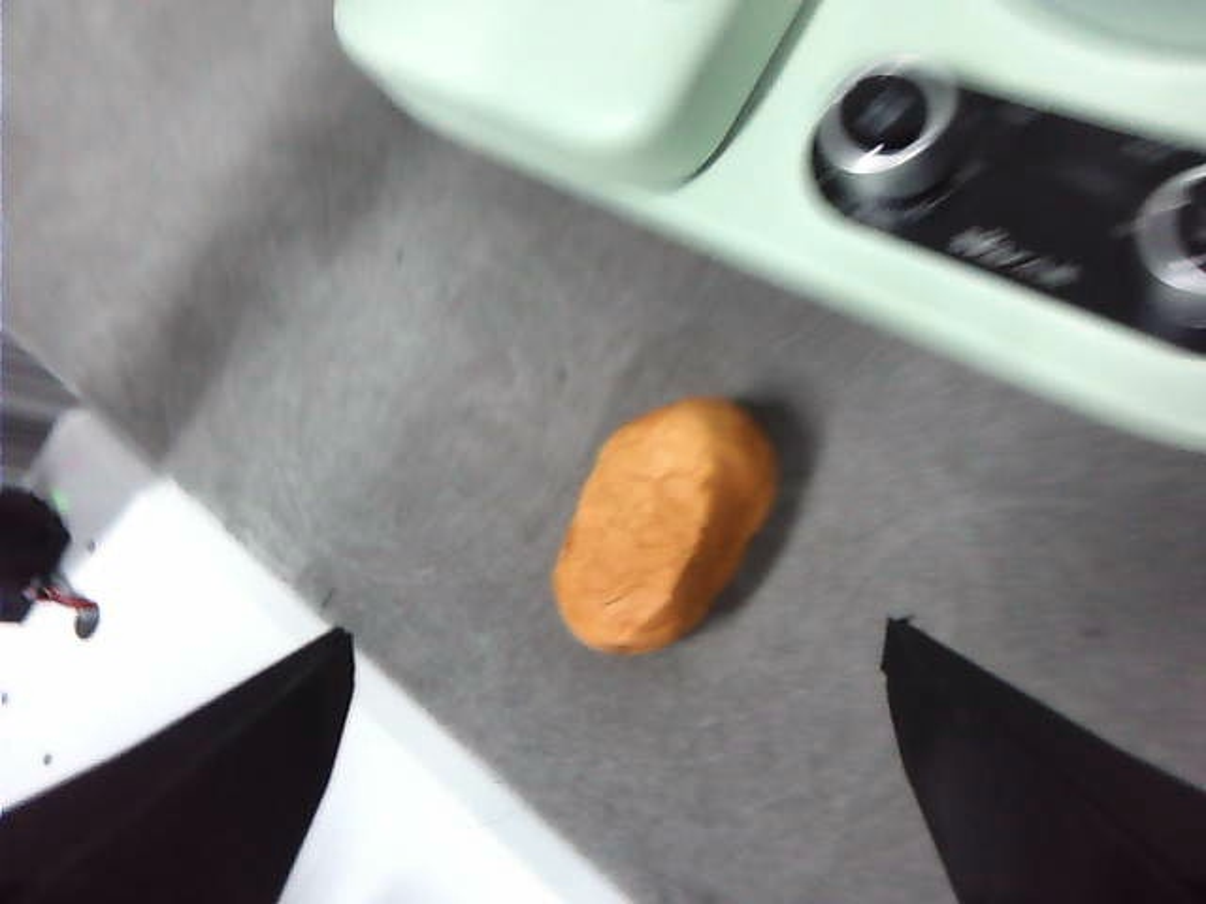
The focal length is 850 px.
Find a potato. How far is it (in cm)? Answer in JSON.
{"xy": [675, 498], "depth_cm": 26.0}
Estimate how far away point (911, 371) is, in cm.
28.3
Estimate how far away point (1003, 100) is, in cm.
23.1
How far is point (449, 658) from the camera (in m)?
0.337
